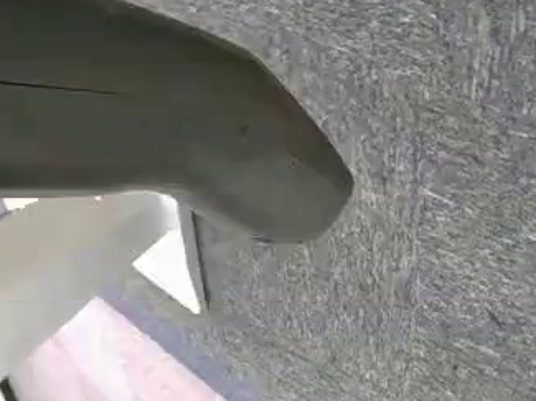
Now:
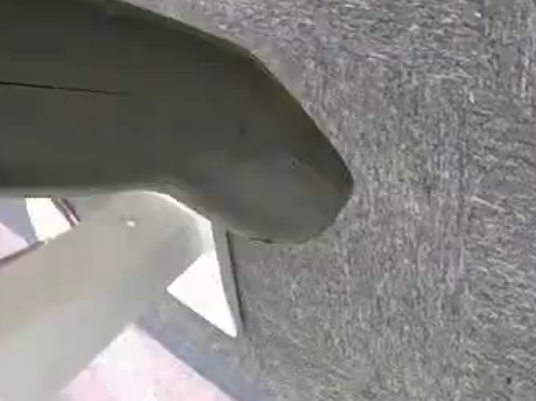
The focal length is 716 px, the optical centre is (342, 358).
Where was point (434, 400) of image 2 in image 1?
[386, 383]
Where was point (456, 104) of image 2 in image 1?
[411, 100]
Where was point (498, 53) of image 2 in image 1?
[452, 55]
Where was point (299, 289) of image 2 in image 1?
[261, 270]
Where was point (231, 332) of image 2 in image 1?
[195, 309]
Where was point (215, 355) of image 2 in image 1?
[178, 331]
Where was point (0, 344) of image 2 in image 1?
out of view
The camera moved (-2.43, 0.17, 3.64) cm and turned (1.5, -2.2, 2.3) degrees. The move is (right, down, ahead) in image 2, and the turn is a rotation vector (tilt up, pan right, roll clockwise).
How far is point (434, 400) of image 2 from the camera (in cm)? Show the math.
Same point in image 1: (386, 383)
Lens distortion: small
Without the rotation = (386, 383) rotated by (-1.5, 2.2, -2.3) degrees = (415, 400)
Parallax in x = 415 - 434 = -19 px
Pixels from centre = 415 - 342 = 73 px
Depth = (focal length × move right - pixels from centre × move ahead) / parallax = (716 × (-2.43) - 73 × 3.64) / (-19) = (-1739.88 - 265.72) / (-19) = -2005.6 / (-19) = 105.6 cm
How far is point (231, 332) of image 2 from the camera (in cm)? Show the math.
Same point in image 1: (195, 309)
Lens distortion: small
Without the rotation = (195, 309) rotated by (-1.5, 2.2, -2.3) degrees = (222, 333)
Parallax in x = 222 - 231 = -9 px, too small to triangulate
Depth ≈ 137.4 cm
